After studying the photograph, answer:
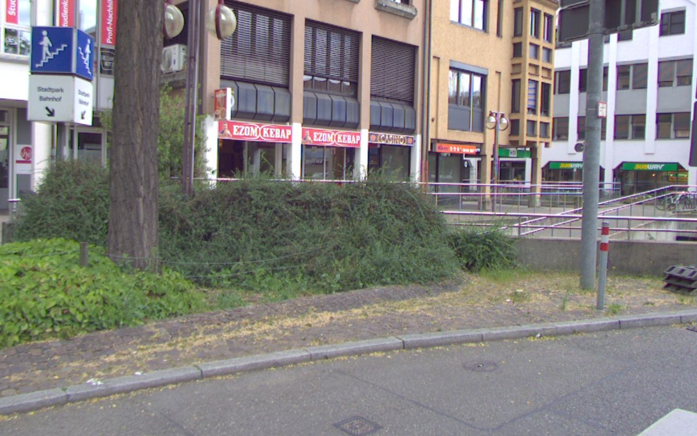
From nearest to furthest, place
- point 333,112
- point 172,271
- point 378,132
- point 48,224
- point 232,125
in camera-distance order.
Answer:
point 172,271, point 48,224, point 232,125, point 333,112, point 378,132

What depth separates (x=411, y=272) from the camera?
7715mm

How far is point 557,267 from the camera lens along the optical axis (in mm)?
9708

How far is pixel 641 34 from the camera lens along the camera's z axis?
41966 mm

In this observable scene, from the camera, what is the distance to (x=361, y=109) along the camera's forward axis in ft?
70.5

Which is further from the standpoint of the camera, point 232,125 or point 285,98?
point 285,98

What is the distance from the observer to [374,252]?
317 inches

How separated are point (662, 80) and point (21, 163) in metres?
39.5

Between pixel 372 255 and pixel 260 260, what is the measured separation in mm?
1471

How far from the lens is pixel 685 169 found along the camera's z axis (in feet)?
165

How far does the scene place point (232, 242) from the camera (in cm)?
821

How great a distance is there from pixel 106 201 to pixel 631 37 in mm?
43677

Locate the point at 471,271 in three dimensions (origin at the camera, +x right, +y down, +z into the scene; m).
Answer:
(1.81, 0.76, 9.20)

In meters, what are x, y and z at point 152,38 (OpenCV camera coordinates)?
(-2.08, -1.83, 6.05)

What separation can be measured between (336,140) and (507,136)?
1141cm

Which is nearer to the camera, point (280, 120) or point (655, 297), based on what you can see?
point (655, 297)

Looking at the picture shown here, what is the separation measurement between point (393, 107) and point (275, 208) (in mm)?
14698

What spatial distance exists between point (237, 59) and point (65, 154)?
9211 mm

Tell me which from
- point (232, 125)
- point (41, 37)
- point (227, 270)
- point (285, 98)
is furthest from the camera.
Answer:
point (285, 98)

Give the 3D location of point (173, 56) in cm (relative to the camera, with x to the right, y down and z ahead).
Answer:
(-535, -476, 1763)

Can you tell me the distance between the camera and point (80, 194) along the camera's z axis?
8366mm

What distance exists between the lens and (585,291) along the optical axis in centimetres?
818

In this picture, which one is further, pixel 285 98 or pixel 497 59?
pixel 497 59
